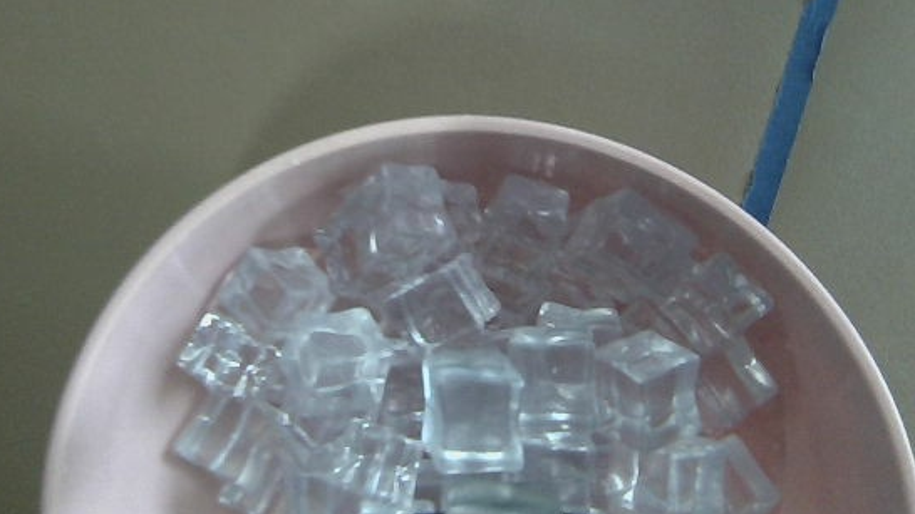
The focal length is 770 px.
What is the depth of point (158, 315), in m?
0.200
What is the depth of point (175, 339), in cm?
21.6
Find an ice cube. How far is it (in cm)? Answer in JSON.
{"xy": [275, 287], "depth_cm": 22.1}
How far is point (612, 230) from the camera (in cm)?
21.0
